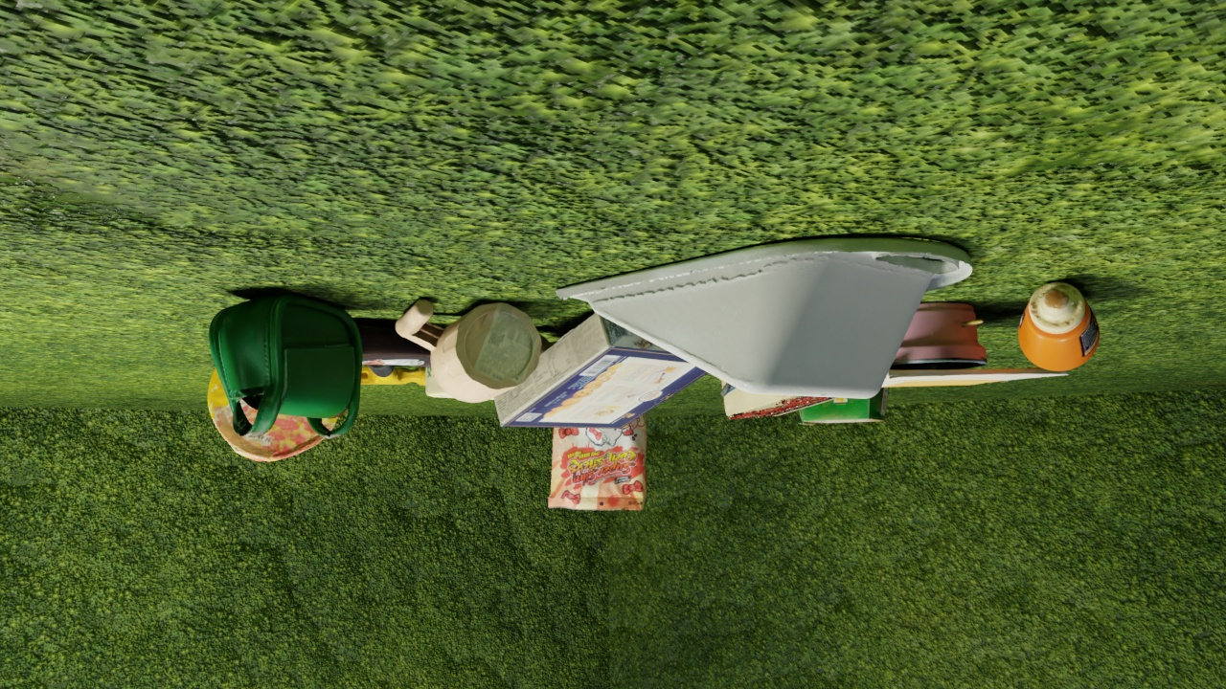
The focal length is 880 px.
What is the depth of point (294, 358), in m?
0.71
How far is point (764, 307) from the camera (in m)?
0.61
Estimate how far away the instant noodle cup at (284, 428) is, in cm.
100.3
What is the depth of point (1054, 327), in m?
0.72
